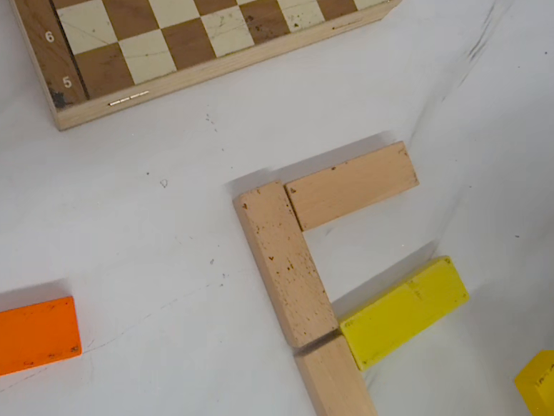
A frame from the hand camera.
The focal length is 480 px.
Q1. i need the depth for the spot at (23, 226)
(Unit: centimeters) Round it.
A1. 25 cm

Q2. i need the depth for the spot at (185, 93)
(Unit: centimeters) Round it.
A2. 30 cm

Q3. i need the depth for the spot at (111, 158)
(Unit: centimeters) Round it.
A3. 27 cm

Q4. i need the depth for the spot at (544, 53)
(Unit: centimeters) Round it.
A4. 41 cm

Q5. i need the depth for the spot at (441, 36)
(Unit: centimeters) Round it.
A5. 38 cm

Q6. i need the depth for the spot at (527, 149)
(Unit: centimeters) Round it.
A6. 39 cm

